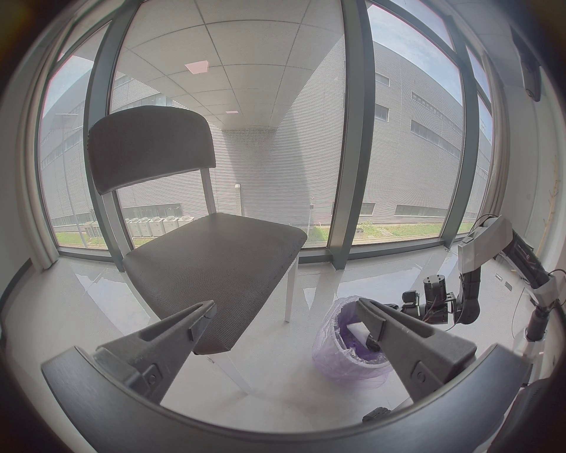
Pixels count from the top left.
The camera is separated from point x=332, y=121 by 682 mm.
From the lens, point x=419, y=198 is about 952 mm away.
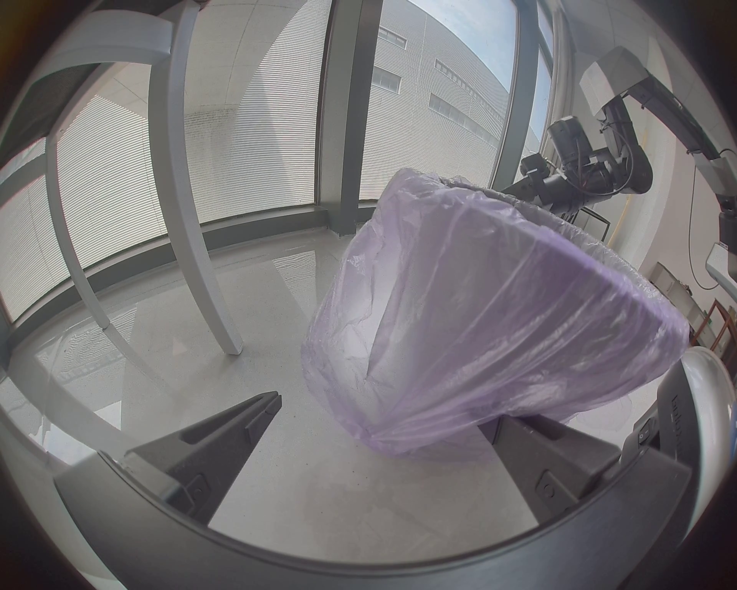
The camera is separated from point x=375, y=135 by 608 mm.
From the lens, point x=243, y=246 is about 493 mm away.
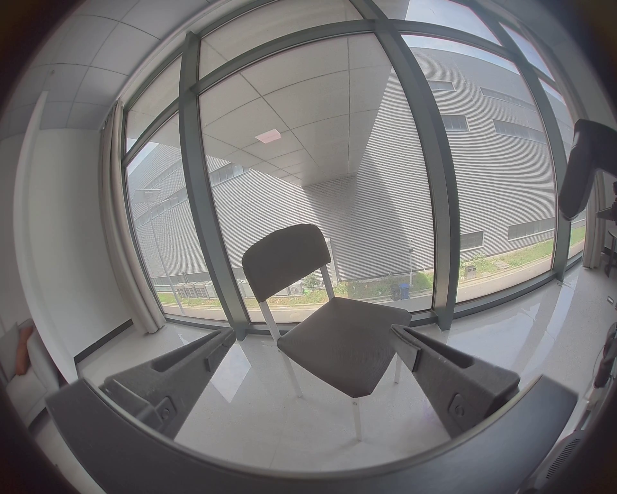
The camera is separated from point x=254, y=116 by 860 mm.
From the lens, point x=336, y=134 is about 801 mm away.
